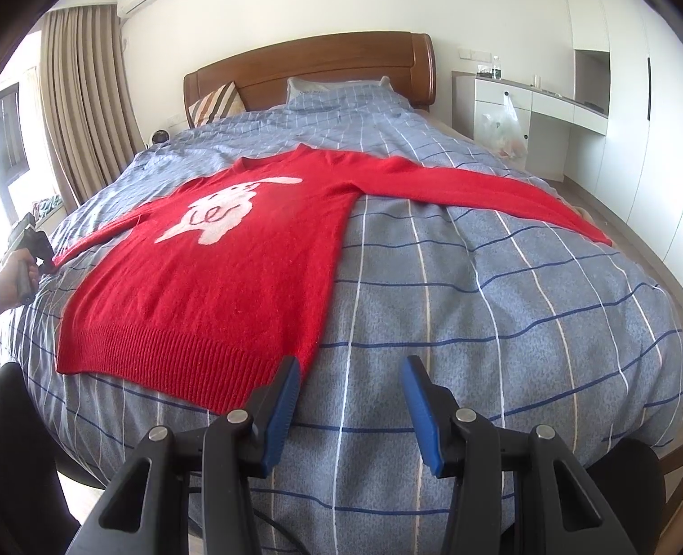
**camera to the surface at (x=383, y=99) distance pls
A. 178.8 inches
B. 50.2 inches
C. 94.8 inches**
B

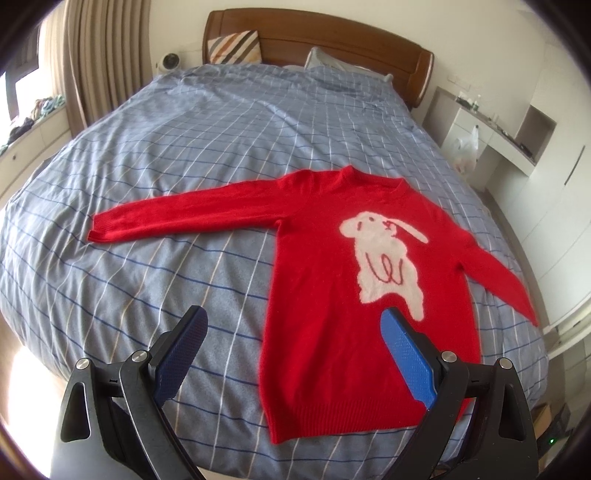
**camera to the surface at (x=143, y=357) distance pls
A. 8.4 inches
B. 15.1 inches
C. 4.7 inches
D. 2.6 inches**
D

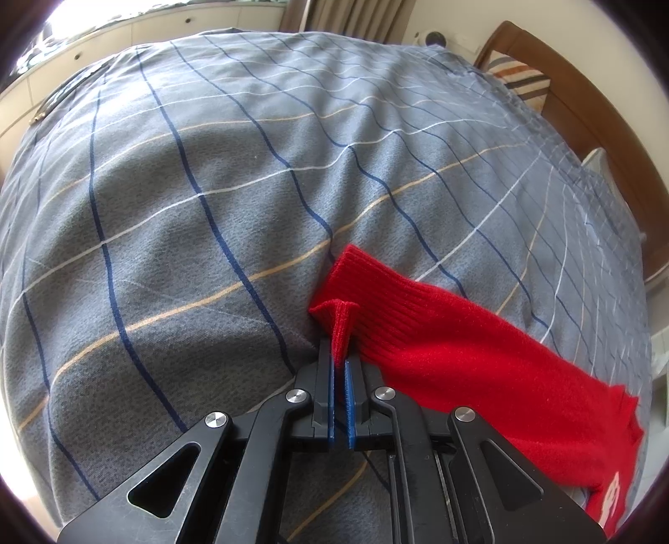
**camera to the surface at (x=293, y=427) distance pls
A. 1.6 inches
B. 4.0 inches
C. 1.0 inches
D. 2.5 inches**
D

